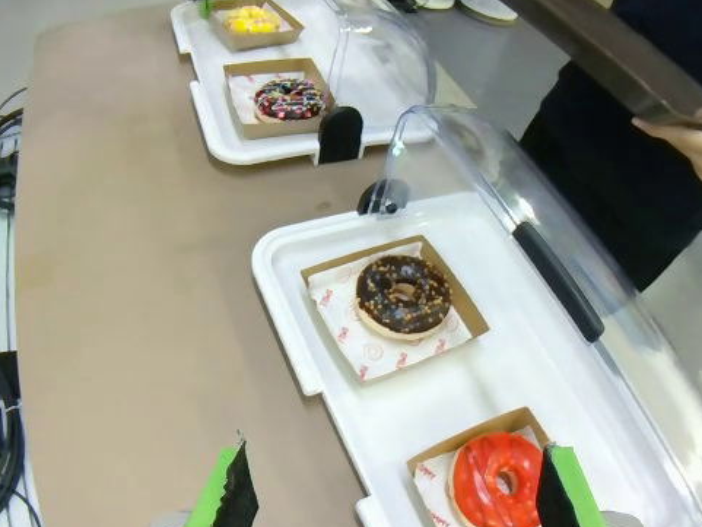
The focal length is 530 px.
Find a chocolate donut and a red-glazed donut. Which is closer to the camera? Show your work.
Chocolate donut: pixel (405, 294), depth ≈ 50.6 cm
Red-glazed donut: pixel (502, 457), depth ≈ 42.4 cm
Depths: 42.4 < 50.6
Closer to the camera: red-glazed donut
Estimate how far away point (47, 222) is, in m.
0.50
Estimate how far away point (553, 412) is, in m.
0.50
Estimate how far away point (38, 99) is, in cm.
60.7
